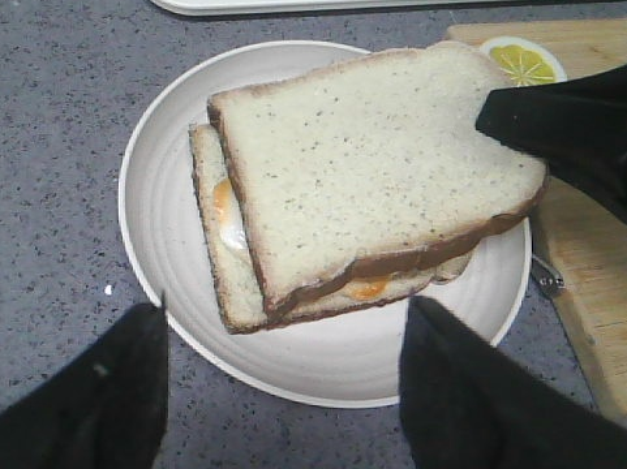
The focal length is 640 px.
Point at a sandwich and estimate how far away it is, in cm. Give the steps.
Location: (352, 186)
Opposite edges: (203, 222), (504, 147)
Span in pixels = √((504 − 203)² + (222 − 147)²) = 310 px
Actual span ≈ 14.1 cm
Distance = focal length × actual span / span in pixels = 640 × 14.1 / 310 = 29.1 cm
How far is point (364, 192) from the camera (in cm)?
27.5
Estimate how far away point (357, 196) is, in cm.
27.4
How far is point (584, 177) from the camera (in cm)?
26.2
